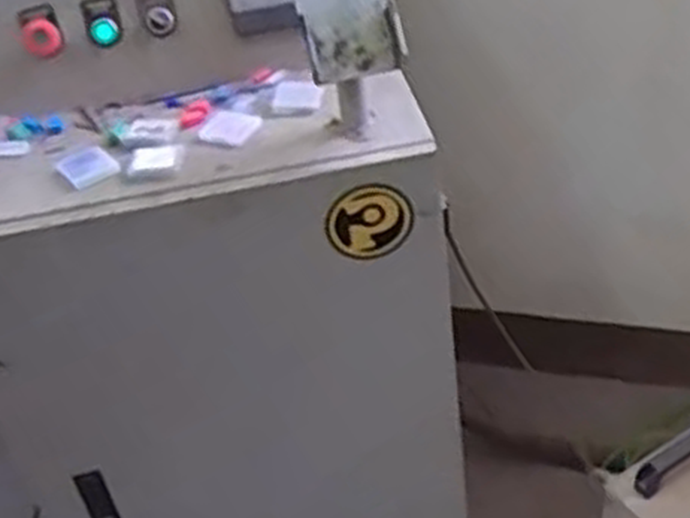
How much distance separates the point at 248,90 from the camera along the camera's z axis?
3.927 ft

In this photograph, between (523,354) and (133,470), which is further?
(523,354)

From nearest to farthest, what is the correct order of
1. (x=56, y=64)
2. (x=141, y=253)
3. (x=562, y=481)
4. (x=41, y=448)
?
(x=141, y=253)
(x=56, y=64)
(x=41, y=448)
(x=562, y=481)

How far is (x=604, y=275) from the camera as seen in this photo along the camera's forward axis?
1934 millimetres

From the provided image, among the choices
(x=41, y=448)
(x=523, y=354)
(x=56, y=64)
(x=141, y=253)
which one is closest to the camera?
(x=141, y=253)

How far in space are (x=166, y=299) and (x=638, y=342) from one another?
1.127 meters

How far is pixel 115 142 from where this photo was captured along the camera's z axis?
115.2 cm

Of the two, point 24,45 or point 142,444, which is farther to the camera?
point 142,444

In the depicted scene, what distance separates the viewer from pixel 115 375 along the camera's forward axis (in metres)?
1.323

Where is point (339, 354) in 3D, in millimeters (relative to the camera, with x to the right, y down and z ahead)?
(-5, 129, 1329)

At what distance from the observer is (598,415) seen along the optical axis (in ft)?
6.778

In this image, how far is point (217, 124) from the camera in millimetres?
1150

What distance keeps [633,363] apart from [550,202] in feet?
1.351

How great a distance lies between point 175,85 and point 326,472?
23.53 inches

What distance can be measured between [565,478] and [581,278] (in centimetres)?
44.6

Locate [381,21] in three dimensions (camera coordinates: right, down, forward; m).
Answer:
(0.040, -0.248, 1.048)

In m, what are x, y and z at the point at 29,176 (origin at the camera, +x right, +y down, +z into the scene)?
(-0.343, -0.089, 1.124)

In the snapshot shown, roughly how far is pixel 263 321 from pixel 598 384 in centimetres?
103.6

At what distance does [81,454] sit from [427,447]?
1.603ft

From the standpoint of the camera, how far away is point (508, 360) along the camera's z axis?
82.06 inches

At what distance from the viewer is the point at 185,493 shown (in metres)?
1.465

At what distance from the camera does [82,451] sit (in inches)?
55.18
